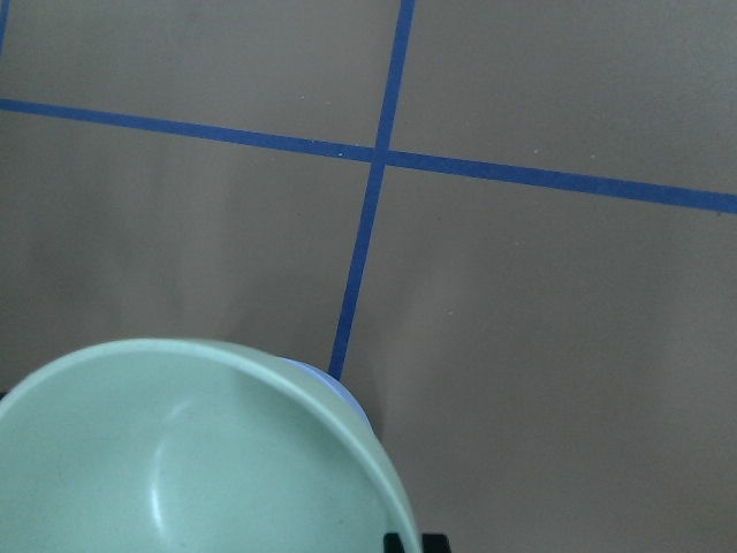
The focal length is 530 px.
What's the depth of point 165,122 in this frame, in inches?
Looking through the camera, point 165,122 is about 16.5 inches away.
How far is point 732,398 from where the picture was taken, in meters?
The distance between the lens and point 732,398 is 0.283 meters.
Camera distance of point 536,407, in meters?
The distance from the camera to point 536,407 is 0.317 meters.
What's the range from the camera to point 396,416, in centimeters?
Along the camera's viewing axis, point 396,416 is 34.7 centimeters out.
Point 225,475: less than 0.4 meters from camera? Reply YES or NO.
YES
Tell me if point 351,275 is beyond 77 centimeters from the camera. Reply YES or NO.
NO
